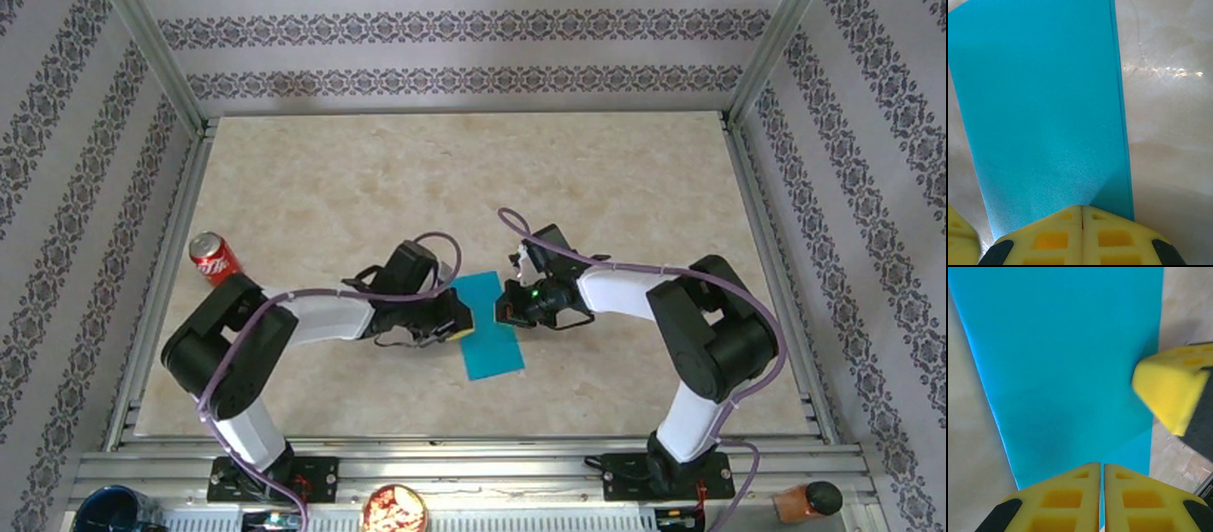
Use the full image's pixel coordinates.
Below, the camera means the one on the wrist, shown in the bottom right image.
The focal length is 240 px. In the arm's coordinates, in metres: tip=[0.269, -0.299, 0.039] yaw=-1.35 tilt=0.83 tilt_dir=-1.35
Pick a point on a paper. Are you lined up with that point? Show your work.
Paper: at (1062, 348)
Going straight down, the gripper lands at: (1062, 446)
Error right in the picture ≈ 0.003 m
Error up in the picture ≈ 0.044 m
Picture right, in the arm's axes = (cos(yaw), sin(yaw)) = (cos(-1.35), sin(-1.35)) = (0.219, -0.976)
Picture up, in the arm's axes = (-sin(yaw), cos(yaw)) = (0.976, 0.219)
Move = error right * picture right + error up * picture up = 0.003 * (0.219, -0.976) + 0.044 * (0.976, 0.219) = (0.044, 0.007) m
Target = tip + move = (0.269, -0.299) + (0.044, 0.007) = (0.313, -0.292) m
Length of the move = sqrt(0.044^2 + 0.007^2) = 0.045 m
Lined up (within 0.02 m)? 0.045 >= 0.02, so no
